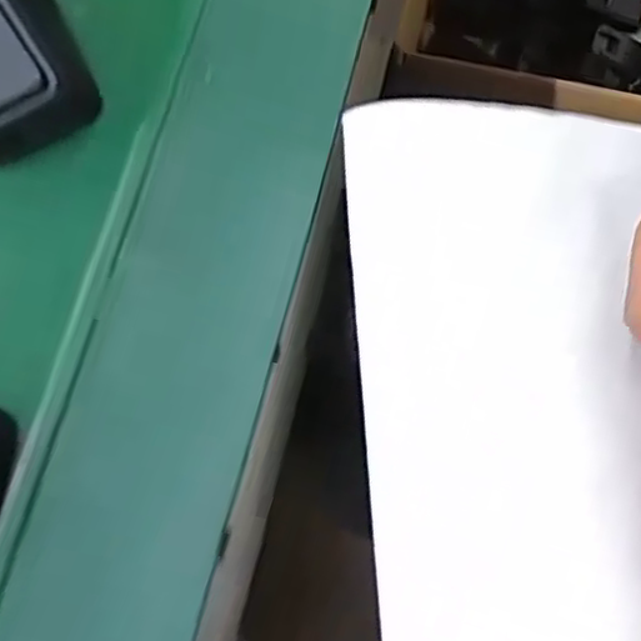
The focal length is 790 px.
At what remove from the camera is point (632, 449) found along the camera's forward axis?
21.4cm

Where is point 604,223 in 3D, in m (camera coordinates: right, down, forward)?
(0.084, -0.029, 0.220)

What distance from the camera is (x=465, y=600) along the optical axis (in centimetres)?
21.5

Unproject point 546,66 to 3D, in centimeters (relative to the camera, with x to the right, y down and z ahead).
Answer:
(21.4, -23.6, 69.9)

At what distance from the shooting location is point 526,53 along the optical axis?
70.6 centimetres

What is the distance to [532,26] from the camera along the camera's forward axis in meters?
0.707

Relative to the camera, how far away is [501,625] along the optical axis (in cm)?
21.0

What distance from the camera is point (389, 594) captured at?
0.225 m

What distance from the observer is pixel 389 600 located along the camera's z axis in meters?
0.225

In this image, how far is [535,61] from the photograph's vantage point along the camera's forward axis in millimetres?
702

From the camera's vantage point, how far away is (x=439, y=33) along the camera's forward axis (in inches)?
28.97

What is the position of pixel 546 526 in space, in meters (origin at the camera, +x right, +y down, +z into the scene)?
(0.065, 0.057, 0.215)
